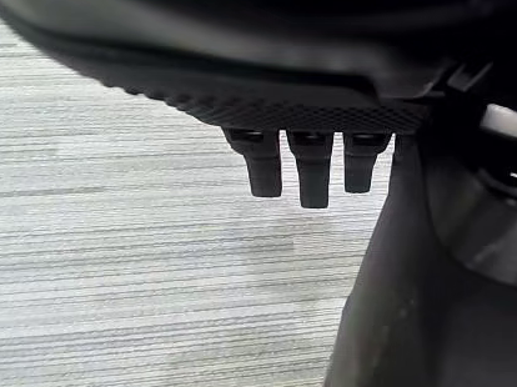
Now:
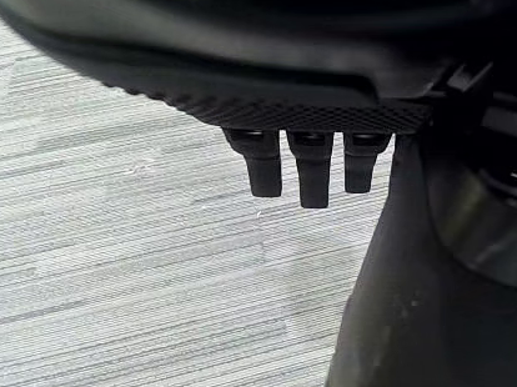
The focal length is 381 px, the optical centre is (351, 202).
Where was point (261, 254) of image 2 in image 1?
hidden
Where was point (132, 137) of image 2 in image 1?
hidden
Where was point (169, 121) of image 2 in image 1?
hidden
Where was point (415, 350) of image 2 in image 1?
on the gripper
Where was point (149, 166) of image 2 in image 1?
hidden
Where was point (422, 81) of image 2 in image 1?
on the gripper
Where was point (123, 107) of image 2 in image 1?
hidden
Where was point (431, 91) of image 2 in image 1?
on the gripper
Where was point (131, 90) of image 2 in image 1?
on the gripper
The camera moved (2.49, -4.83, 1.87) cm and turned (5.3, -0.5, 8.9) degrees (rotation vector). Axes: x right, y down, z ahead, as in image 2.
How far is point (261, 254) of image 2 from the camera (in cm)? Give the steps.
Same point in image 1: hidden, so can't triangulate
Depth by eye ≈ 60.1 cm
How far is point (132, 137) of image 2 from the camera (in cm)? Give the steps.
Same point in image 1: hidden, so can't triangulate
Depth by eye ≈ 69.6 cm
